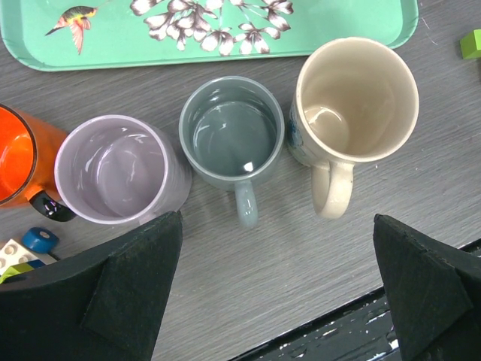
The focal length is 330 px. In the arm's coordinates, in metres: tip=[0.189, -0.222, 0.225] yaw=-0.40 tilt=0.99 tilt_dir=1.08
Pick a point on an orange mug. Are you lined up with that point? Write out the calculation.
Orange mug: at (11, 142)
Going straight down, the gripper lands at: (257, 220)
Offset right in the picture ≈ -0.246 m
Offset up in the picture ≈ 0.077 m
Picture right, in the arm's axes = (cos(yaw), sin(yaw)) = (cos(-0.40), sin(-0.40)) = (0.921, -0.389)
Picture up, in the arm's axes = (-sin(yaw), cos(yaw)) = (0.389, 0.921)
Move = offset right × picture right + offset up × picture up = -0.246 × (0.921, -0.389) + 0.077 × (0.389, 0.921) = (-0.197, 0.167) m
New position = tip + move = (0.189, -0.222) + (-0.197, 0.167) = (-0.008, -0.055) m
Length of the move = √((-0.197)² + 0.167²) = 0.258 m
Lined up (within 0.02 m)? 0.258 ≥ 0.02, so no
